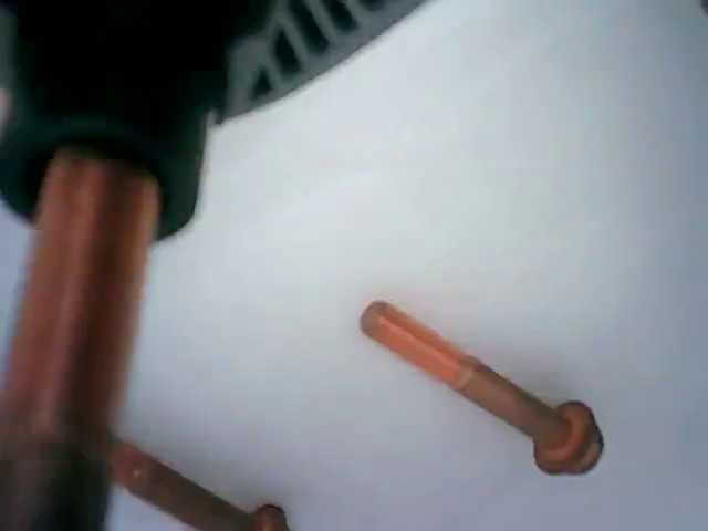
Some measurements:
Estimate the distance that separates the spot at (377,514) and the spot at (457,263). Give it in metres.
0.124
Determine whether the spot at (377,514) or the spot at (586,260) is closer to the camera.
spot at (377,514)
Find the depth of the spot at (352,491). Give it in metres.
0.191
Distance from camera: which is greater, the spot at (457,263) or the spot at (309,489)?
spot at (457,263)
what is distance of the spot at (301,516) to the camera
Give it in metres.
0.188
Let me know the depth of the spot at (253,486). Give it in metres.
0.189
